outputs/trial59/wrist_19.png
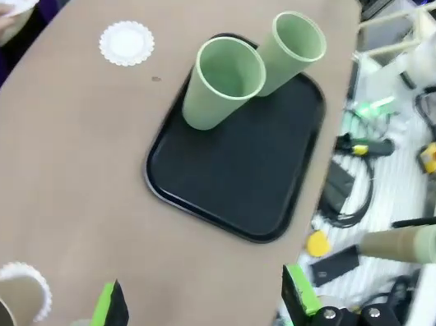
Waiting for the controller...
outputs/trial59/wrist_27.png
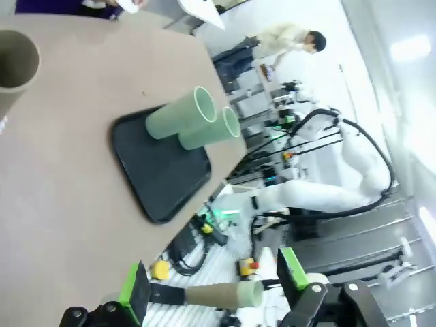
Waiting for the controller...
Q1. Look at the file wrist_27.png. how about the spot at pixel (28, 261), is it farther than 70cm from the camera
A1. no

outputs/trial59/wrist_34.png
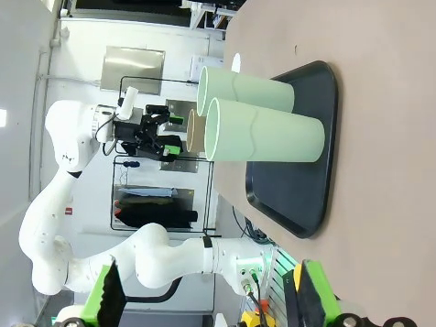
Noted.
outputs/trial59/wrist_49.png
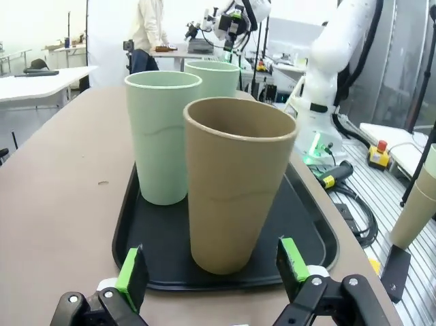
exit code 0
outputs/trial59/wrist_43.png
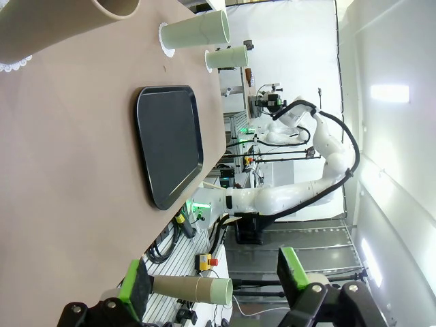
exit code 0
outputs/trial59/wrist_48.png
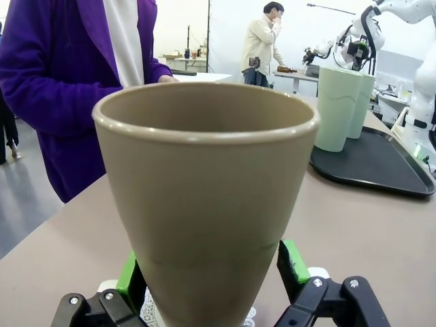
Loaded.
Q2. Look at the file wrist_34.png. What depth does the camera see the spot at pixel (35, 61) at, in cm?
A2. 348.9cm

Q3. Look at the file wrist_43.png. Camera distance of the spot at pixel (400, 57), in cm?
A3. 195.4cm

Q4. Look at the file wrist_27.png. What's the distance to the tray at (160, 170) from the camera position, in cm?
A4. 59.2cm

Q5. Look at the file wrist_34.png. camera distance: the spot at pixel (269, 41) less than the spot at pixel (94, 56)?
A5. yes

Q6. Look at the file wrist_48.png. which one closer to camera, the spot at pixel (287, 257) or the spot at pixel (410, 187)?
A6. the spot at pixel (287, 257)

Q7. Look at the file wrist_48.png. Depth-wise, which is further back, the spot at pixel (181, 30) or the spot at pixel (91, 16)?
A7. the spot at pixel (181, 30)

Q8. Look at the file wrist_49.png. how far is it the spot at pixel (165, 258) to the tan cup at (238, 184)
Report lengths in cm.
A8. 13.8cm

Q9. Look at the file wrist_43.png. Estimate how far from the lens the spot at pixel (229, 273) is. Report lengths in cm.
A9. 350.2cm

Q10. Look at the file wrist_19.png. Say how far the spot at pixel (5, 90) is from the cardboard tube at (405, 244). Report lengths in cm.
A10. 83.2cm

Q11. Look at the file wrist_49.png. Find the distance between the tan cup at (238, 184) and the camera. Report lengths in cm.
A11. 16.7cm

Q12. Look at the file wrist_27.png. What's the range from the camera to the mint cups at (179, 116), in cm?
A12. 53.1cm

